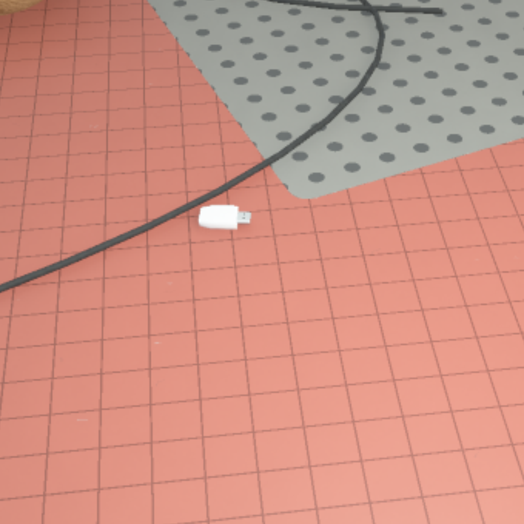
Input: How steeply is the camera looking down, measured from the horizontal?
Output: 41°
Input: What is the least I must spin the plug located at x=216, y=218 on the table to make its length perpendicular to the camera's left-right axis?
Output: 83°
